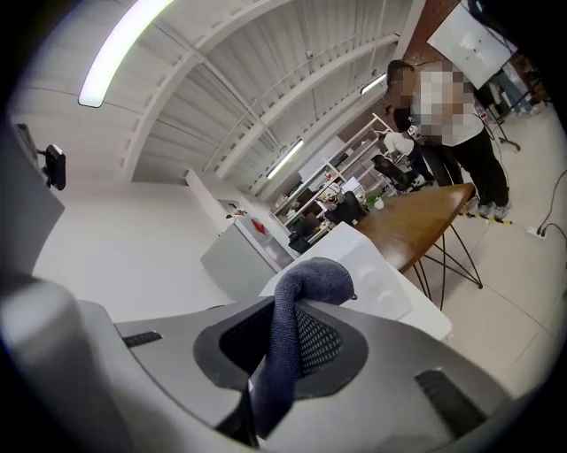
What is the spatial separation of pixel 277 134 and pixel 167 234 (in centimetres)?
282.1

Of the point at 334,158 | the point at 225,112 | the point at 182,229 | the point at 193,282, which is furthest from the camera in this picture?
the point at 334,158

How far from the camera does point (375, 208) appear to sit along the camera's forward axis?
4.108 feet

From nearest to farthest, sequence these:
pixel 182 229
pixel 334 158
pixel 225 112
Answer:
pixel 182 229, pixel 225 112, pixel 334 158

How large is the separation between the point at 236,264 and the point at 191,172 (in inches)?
67.56

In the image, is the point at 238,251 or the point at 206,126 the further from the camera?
the point at 206,126

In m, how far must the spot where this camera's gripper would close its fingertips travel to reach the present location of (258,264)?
0.93

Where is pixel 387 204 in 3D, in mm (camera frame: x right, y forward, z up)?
(941, 1038, 204)

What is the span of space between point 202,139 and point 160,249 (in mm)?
1577

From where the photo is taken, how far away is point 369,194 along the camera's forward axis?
110.6 centimetres

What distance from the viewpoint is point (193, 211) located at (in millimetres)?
1532

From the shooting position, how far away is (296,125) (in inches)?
106.93

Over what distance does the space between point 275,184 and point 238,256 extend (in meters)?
3.34

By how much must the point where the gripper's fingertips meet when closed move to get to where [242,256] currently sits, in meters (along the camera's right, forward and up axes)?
(-0.323, 0.892, -0.174)

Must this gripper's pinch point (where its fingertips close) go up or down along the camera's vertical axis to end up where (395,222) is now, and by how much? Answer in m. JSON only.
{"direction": "up", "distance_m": 0.082}

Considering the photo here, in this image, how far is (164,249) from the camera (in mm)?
929

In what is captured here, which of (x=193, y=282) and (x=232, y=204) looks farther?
(x=232, y=204)

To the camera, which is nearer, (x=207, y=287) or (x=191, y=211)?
(x=207, y=287)

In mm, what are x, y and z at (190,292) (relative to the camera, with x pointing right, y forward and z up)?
(-758, 875, -525)

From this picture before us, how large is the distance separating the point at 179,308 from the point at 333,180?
3.59 m

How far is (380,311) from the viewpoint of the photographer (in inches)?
9.38

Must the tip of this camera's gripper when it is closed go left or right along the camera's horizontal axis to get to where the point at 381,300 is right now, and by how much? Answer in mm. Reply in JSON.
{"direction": "right", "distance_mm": 218}

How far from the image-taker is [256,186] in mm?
3763

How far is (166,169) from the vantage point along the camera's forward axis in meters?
1.42

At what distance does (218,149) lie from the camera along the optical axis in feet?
6.08

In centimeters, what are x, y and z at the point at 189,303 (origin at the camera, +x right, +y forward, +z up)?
(-73.0, 81.0, -58.2)

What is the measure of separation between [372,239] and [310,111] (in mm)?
3304
